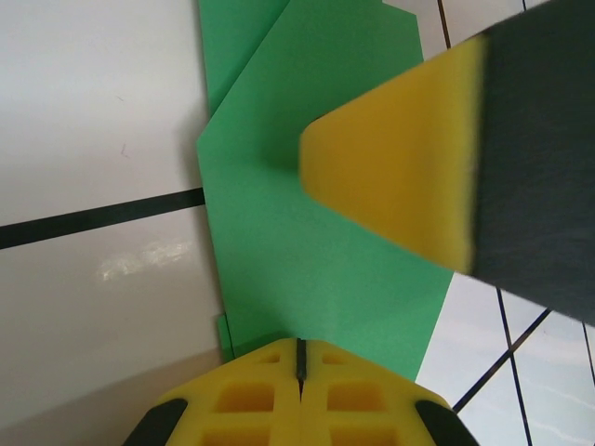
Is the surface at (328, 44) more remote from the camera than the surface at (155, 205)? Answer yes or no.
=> yes
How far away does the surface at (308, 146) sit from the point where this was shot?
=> Its depth is about 0.077 m.
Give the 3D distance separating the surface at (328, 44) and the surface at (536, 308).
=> Looks like 0.174 m.
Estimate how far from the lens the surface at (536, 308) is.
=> Approximately 0.193 m.
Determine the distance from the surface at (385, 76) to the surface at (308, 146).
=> I'd say 0.069 m.
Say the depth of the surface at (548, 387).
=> 0.194 m.
